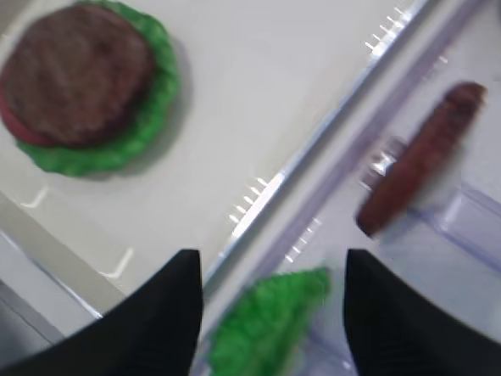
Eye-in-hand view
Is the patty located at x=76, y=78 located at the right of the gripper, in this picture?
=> nope
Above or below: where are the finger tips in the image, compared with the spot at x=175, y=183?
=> below
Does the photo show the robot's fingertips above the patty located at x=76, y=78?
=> nope
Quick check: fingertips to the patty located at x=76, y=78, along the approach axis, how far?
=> 15.2 centimeters
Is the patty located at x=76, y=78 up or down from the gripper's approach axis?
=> up
